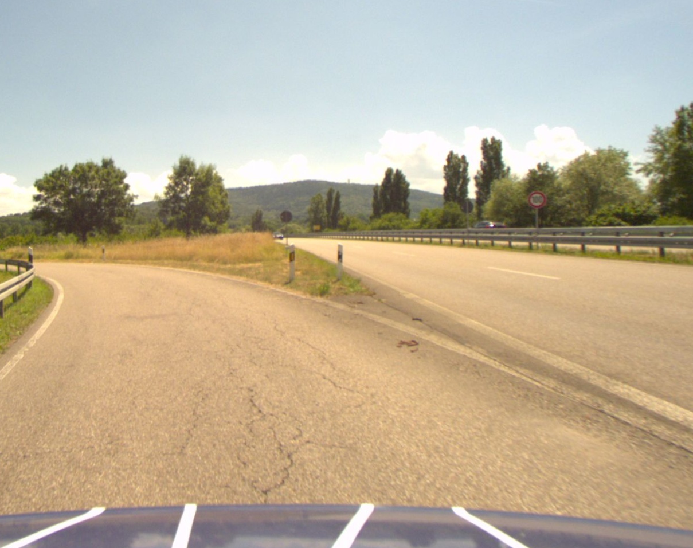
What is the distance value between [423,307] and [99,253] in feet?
99.7

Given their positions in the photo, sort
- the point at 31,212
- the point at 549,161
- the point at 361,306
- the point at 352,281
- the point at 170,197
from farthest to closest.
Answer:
the point at 549,161, the point at 31,212, the point at 170,197, the point at 352,281, the point at 361,306

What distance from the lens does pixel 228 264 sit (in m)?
22.5

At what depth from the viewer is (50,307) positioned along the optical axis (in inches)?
454

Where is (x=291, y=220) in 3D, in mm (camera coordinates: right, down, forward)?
(-3760, -3322, 32709)

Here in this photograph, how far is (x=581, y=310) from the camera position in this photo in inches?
405

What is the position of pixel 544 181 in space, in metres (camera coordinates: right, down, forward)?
(21.70, -11.27, 71.66)

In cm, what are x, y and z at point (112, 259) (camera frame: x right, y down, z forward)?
(-1576, -89, 3224)

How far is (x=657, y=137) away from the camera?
57005mm

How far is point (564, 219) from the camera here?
230 feet

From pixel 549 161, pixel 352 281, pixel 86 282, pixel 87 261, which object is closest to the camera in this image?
pixel 352 281

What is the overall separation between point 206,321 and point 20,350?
344 centimetres

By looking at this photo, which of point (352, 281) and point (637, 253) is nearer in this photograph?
point (352, 281)

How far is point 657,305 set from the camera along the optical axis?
10.8 meters

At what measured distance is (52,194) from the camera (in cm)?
4836

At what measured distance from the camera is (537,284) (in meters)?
14.1

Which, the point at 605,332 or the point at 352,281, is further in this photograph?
the point at 352,281

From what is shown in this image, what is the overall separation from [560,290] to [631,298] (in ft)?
5.03

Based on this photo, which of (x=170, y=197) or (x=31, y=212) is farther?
(x=31, y=212)

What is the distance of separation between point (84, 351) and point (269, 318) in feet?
11.6

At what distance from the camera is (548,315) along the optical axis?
9926 millimetres

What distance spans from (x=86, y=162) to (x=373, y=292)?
47151mm

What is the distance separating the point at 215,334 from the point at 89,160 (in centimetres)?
5279
